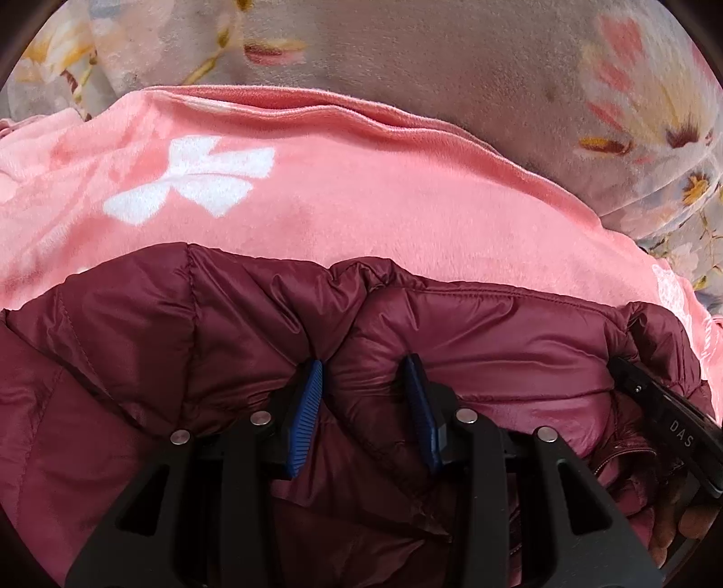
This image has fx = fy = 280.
The grey floral plush blanket located at x=452, y=67 has a depth from the camera of 12.5 cm.
Of the spot at pixel x=381, y=127 and the maroon quilted puffer jacket located at x=475, y=343, the camera is farther from the spot at pixel x=381, y=127.
Seen from the camera, of the spot at pixel x=257, y=200 and the spot at pixel x=301, y=410 the further one is the spot at pixel x=257, y=200.
From the camera's viewpoint, the farther of the pink fleece blanket located at x=361, y=190 and the spot at pixel x=392, y=332 is the pink fleece blanket located at x=361, y=190.
The straight-line distance between the maroon quilted puffer jacket located at x=475, y=343 and the grey floral plush blanket located at x=452, y=67 is 16.4 cm.
The segment joining the spot at pixel x=257, y=200 and the pink fleece blanket located at x=361, y=190 has a length of 6.0 cm.
